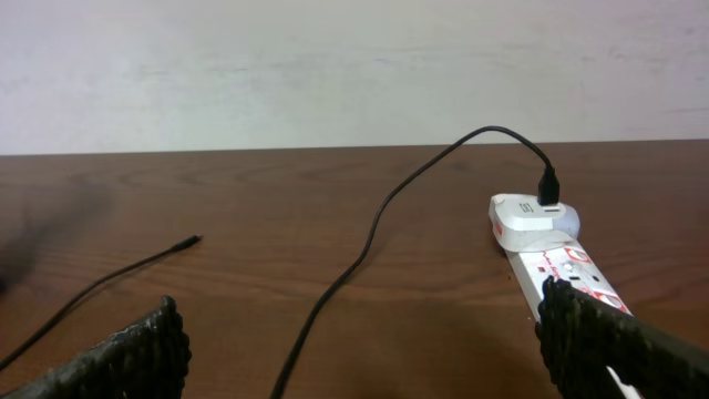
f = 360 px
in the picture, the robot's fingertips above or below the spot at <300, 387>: Above
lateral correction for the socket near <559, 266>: Right
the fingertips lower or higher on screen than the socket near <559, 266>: Lower
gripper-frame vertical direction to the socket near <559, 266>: Down
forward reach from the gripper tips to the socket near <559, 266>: 18.4 centimetres
